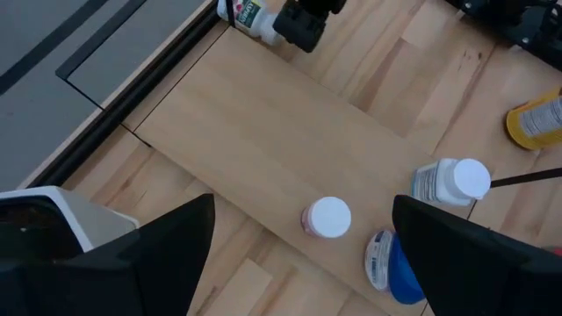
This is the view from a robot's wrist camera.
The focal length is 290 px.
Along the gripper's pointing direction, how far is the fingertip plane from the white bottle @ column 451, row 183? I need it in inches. roughly 6.4 inches
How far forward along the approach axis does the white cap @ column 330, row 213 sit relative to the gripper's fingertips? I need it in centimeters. roughly 13.6 centimeters
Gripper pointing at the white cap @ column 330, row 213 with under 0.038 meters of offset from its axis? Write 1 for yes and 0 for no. 0
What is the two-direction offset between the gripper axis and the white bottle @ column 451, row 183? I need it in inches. right 6.2 inches, down 2.4 inches
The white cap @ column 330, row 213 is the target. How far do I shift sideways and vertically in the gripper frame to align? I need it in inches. right 1.3 inches, down 3.2 inches
